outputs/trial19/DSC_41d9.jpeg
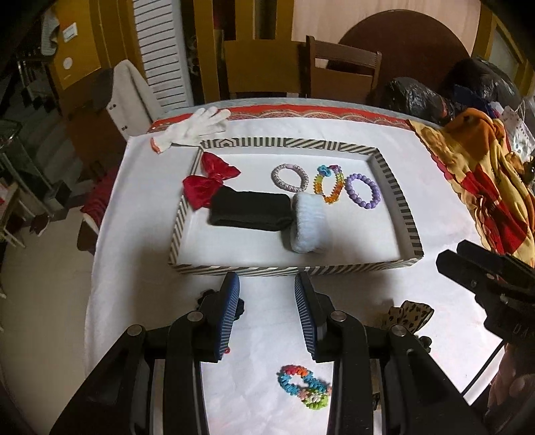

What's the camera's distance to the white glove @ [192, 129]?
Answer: approximately 0.395 meters
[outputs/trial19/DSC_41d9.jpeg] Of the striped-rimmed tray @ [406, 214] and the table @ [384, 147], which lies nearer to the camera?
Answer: the striped-rimmed tray
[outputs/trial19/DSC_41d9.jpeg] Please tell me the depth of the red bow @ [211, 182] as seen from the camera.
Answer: approximately 0.287 meters
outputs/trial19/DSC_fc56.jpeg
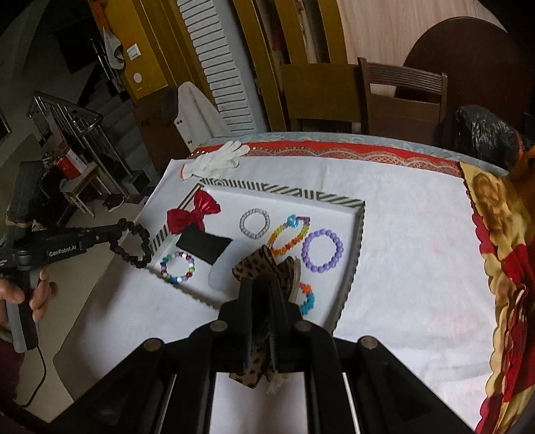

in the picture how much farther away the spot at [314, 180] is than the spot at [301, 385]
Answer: approximately 0.223 meters
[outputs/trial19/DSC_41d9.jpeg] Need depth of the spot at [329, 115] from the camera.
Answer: approximately 0.461 meters
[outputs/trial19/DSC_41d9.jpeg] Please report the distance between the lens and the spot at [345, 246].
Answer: approximately 0.269 meters
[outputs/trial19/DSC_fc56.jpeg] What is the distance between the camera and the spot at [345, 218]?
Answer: approximately 0.337 meters
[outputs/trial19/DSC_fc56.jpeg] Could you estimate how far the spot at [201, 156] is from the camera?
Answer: approximately 0.562 meters
